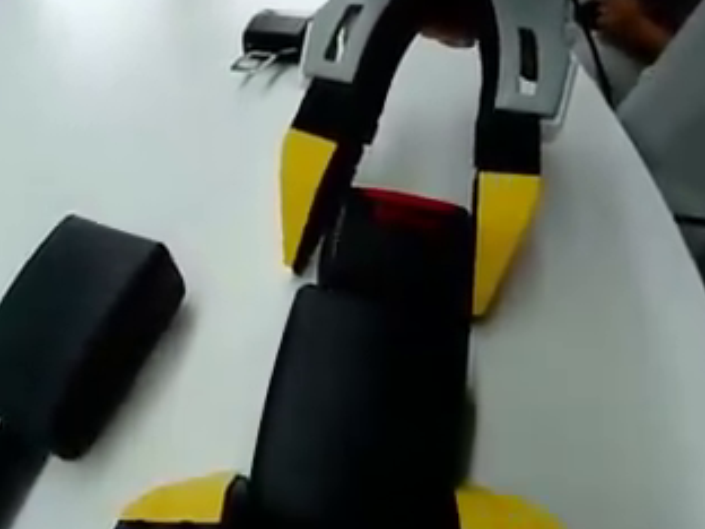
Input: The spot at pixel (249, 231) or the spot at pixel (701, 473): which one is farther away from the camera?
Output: the spot at pixel (249, 231)
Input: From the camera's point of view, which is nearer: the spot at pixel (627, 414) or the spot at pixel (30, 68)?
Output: the spot at pixel (627, 414)
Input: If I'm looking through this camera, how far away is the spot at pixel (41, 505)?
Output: 11.2 cm
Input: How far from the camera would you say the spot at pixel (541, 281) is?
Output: 18.2 cm
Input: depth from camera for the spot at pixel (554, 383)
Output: 15.2 cm
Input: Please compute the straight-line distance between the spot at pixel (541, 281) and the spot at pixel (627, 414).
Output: 6.4 cm
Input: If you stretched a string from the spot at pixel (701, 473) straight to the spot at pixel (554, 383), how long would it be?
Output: 6.9 cm
